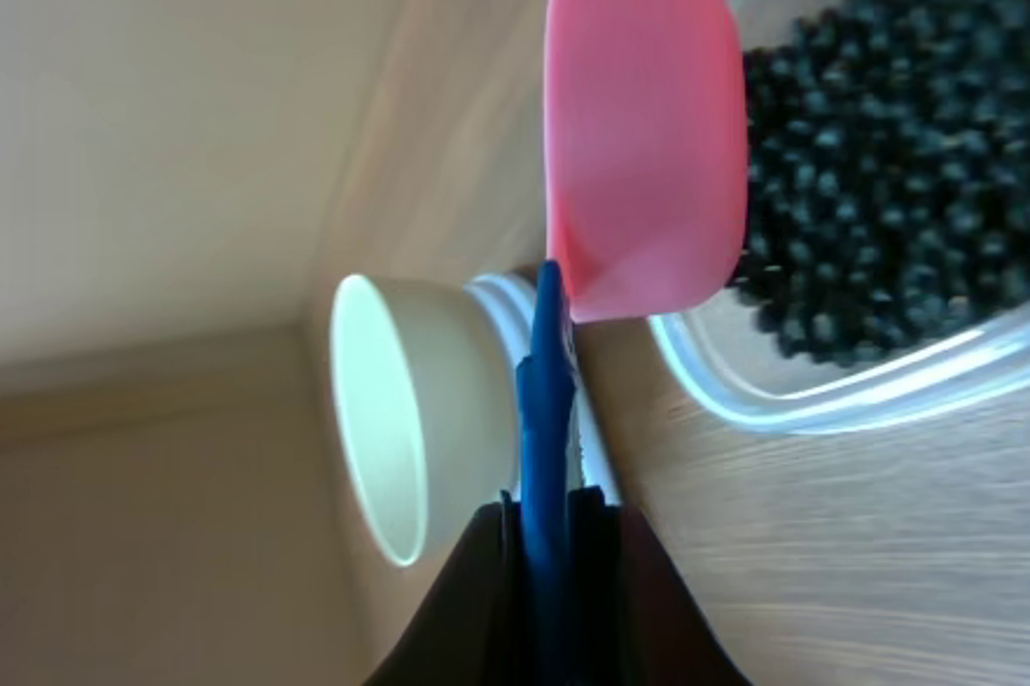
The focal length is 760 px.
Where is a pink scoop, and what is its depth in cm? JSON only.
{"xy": [645, 82], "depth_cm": 13.0}
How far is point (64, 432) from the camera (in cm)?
102.5
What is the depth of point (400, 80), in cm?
62.4
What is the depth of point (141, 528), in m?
1.016
